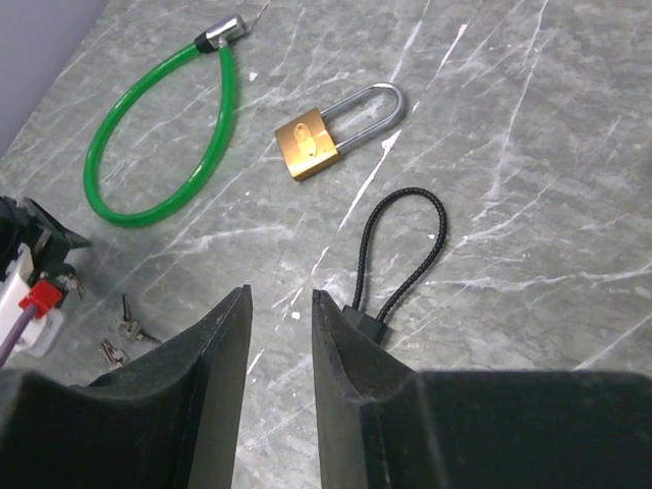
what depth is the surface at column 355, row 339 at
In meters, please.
Approx. 0.098 meters.
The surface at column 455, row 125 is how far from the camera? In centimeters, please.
Approx. 35.9 centimeters.
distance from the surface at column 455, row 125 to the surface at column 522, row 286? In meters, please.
Approx. 0.137 meters.
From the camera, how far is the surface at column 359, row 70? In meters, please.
Approx. 0.411 meters.
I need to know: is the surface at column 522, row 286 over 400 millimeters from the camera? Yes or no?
No.
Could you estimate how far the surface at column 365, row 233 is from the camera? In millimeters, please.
Approx. 349 millimeters.
